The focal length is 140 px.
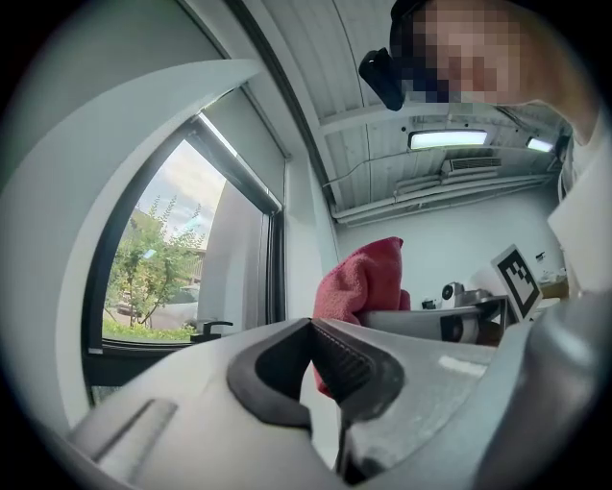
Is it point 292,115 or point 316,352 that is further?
point 292,115

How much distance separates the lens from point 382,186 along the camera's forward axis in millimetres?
2108

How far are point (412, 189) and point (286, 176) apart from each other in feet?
6.403

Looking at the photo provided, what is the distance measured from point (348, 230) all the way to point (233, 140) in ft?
7.354

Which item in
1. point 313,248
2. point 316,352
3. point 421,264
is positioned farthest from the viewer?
point 421,264

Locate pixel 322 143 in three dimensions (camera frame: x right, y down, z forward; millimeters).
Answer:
(163, -1024, 1281)

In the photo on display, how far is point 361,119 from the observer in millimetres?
1037

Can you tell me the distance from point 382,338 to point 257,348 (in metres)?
0.072

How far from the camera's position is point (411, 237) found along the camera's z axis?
2.089m

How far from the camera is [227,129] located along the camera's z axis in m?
0.529

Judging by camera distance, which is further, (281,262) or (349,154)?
(349,154)

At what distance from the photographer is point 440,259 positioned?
1.805m

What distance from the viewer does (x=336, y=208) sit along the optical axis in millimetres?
2235

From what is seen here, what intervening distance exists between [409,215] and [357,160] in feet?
4.590

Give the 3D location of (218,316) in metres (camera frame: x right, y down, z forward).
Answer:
(-0.626, 0.513, 0.887)

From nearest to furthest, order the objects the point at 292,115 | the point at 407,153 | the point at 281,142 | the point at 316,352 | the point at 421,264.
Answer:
the point at 316,352 → the point at 292,115 → the point at 281,142 → the point at 407,153 → the point at 421,264

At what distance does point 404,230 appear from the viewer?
217.1 centimetres

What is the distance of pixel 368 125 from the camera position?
4.094 ft

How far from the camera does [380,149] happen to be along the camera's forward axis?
1.517 meters

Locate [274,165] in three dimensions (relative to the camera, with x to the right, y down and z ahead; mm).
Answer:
(-238, -595, 994)

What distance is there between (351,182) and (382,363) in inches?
91.02

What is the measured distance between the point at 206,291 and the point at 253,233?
2.142 feet

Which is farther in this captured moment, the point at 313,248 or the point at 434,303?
the point at 434,303
